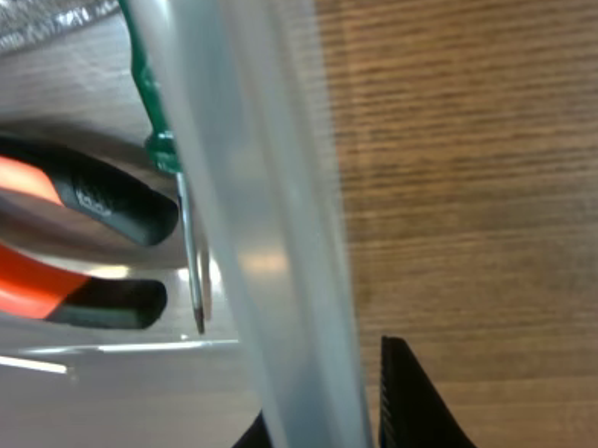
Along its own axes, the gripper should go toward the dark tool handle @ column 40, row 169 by 8 centimeters left and 2 centimeters up.
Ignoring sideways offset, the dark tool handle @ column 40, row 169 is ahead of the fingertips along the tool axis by 4 centimeters.
